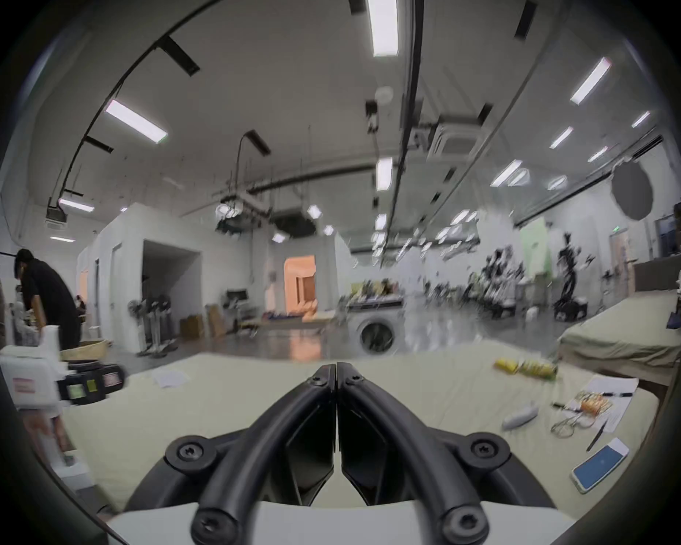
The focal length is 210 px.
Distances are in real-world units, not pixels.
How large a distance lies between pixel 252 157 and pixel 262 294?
4503 millimetres

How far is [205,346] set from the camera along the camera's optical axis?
380.7 centimetres

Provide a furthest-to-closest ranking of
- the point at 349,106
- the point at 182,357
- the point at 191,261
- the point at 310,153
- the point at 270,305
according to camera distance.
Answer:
the point at 270,305 → the point at 310,153 → the point at 191,261 → the point at 349,106 → the point at 182,357

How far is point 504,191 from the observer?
5738 mm

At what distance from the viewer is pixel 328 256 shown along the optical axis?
23.870ft

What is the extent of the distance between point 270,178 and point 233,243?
268.4 cm

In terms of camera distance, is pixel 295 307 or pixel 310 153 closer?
pixel 310 153

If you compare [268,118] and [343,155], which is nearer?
[268,118]

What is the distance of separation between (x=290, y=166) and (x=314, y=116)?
2.29 m

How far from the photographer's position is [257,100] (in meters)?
3.48

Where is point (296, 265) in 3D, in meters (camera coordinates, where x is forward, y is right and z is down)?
(7.447, -1.596, -0.261)

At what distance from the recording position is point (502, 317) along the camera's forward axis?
3.71 meters

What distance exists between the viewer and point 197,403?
56.0 centimetres

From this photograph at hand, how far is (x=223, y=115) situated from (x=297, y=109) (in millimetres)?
1843

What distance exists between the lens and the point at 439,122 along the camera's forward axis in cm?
256.2

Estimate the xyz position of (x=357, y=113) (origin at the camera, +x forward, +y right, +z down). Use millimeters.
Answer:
(4356, 435, -4093)

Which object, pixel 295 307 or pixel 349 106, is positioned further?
pixel 295 307

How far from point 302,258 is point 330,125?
451.4 cm

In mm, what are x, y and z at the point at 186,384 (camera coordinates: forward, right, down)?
(696, -708, 511)

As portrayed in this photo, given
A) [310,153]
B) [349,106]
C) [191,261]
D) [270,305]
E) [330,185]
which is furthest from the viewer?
[330,185]

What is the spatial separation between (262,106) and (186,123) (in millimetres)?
2085

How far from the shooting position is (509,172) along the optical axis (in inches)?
145.30

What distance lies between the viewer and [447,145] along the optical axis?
2.95m
